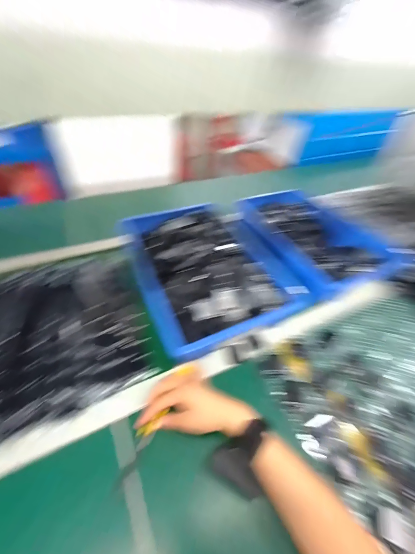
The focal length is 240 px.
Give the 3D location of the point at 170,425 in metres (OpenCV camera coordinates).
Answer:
(-0.054, 0.218, 0.354)

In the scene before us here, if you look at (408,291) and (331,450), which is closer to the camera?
(331,450)

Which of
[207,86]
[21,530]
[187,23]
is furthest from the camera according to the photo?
[207,86]

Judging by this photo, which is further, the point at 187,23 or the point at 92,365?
the point at 187,23

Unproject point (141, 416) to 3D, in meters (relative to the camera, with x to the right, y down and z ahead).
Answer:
(-0.102, 0.215, 0.372)

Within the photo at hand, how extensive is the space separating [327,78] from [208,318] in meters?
1.514

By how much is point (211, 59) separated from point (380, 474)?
1785 mm

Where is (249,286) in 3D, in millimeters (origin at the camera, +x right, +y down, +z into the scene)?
(83, 19, 479)

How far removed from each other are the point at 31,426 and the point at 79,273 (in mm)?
326

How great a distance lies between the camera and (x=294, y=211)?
0.759m

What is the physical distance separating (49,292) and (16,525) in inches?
13.94

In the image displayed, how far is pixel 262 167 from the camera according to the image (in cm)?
159.0

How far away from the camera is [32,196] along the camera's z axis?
140.9 centimetres

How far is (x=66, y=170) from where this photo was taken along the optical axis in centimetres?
118.4

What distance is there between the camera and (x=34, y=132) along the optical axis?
3.920ft

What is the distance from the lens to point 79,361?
0.418 m

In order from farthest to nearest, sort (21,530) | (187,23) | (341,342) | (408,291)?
(187,23) > (408,291) > (341,342) > (21,530)

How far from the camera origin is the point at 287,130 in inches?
56.08

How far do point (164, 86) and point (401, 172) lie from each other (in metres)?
1.331

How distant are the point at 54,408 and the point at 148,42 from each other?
5.309 ft

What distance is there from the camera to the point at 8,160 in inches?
47.76

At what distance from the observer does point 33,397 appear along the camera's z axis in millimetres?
362

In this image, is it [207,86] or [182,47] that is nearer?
[182,47]
